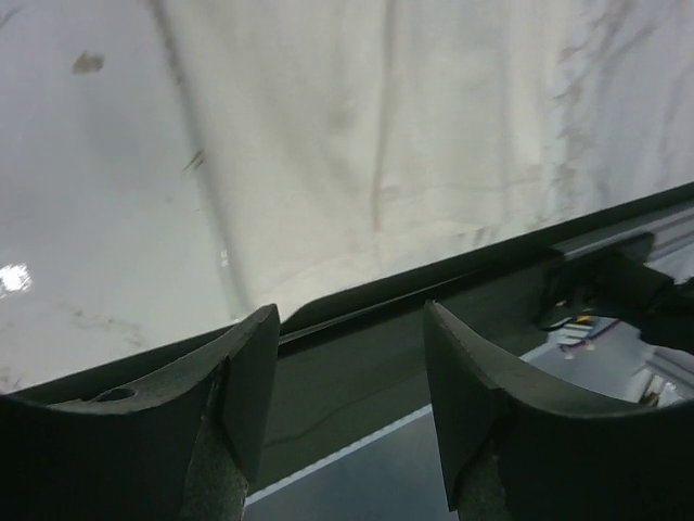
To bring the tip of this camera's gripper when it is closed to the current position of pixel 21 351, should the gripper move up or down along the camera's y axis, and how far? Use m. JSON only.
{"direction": "down", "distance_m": 0.022}

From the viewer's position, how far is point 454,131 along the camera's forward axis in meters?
0.27

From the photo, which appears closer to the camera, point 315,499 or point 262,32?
point 262,32

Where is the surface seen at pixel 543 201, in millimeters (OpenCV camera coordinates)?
(163, -52, 362)

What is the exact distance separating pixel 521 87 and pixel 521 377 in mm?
263

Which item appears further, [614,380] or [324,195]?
[614,380]

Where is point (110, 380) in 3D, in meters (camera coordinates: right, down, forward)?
(-0.127, 0.062, 0.220)

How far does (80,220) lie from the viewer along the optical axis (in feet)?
0.59

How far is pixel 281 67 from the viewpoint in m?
0.20

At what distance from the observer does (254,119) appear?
203mm

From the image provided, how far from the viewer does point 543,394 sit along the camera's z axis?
0.07 metres

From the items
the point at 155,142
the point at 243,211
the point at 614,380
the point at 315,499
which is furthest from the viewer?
the point at 614,380

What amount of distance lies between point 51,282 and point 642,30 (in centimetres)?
43.9

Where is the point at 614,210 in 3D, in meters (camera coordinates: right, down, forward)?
(0.277, -0.055, 0.446)

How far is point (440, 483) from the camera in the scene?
48.2 centimetres

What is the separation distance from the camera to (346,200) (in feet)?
0.82

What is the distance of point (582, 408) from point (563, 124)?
327mm

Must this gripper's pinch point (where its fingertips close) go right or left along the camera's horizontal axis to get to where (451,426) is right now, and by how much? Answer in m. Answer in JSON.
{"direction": "right", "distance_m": 0.027}

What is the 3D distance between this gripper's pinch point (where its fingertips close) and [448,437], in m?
0.05

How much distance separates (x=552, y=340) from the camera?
480 mm

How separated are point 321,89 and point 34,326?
174mm

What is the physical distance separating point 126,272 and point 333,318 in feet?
0.44

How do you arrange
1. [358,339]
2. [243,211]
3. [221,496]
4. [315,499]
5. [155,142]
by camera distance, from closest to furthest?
[221,496]
[155,142]
[243,211]
[358,339]
[315,499]

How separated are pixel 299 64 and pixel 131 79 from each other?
7.5cm

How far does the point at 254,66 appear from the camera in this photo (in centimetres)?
19.2

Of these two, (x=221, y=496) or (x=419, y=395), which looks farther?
(x=419, y=395)

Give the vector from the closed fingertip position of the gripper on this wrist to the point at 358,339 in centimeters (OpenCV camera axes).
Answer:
(0.6, 3.7, 15.7)
